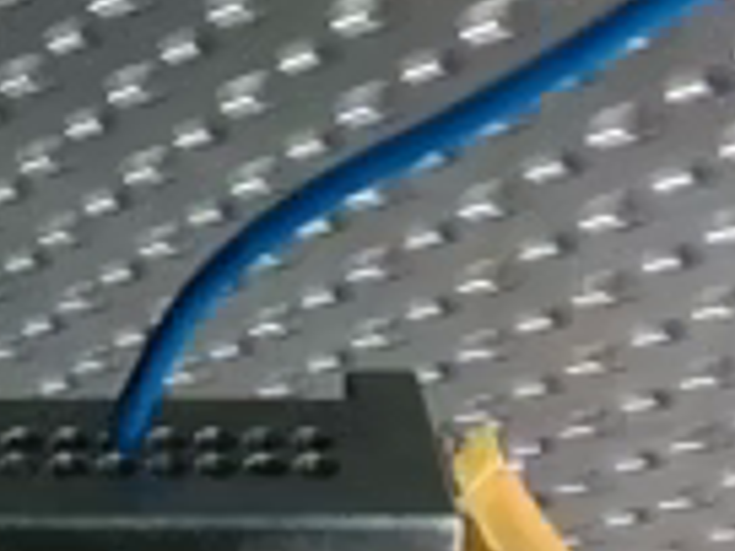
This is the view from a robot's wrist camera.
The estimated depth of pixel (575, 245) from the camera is 29.1 cm.
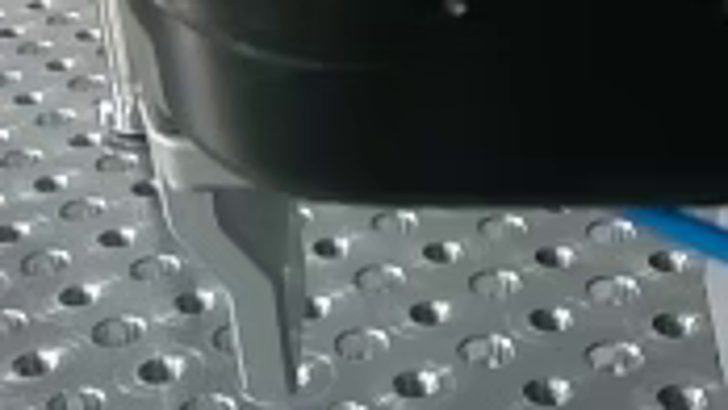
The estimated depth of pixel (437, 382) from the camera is 19.4 cm.
